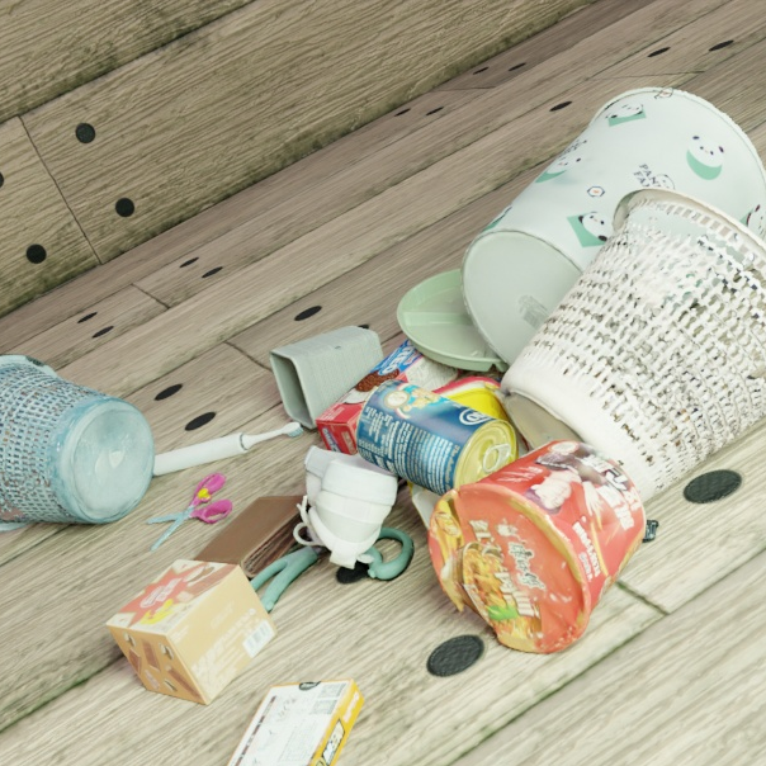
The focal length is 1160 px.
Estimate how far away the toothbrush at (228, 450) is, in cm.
142.5
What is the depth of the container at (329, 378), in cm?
138.9
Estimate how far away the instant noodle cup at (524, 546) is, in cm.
85.0
